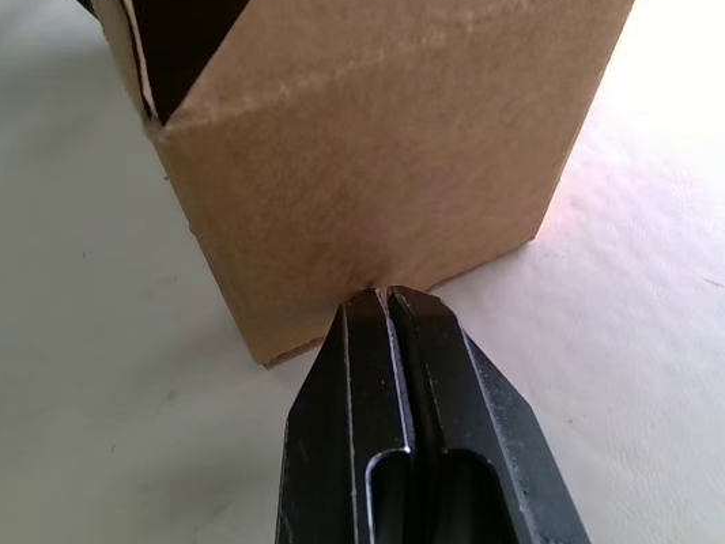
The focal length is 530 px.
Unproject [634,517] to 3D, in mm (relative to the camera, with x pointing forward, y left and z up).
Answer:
(83, -42, -38)

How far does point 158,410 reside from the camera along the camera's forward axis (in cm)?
9.6

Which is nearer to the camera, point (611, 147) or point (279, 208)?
point (279, 208)

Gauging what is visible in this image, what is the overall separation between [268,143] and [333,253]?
0.03m

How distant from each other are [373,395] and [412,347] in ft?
0.05

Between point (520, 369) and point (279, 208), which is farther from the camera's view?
point (520, 369)

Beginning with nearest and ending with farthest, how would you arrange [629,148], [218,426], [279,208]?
1. [279,208]
2. [218,426]
3. [629,148]

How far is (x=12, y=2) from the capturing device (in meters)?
0.17

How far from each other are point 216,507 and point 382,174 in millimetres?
60

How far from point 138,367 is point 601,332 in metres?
0.09

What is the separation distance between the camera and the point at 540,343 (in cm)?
10.3

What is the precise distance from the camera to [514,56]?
70 millimetres

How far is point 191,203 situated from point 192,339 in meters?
0.05

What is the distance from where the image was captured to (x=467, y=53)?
65mm

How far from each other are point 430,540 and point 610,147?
0.10 m

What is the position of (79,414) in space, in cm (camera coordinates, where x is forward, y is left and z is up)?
(9.7, 5.3, -2.7)

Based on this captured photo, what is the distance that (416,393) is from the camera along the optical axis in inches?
2.83

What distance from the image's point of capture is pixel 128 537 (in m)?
0.09

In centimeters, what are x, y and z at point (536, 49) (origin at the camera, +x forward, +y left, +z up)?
(7.0, -2.3, 2.9)

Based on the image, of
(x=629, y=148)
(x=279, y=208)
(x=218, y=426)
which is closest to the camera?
(x=279, y=208)

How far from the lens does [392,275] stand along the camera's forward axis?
0.10 m

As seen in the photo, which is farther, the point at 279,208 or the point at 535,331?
the point at 535,331

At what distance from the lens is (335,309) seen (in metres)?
0.10
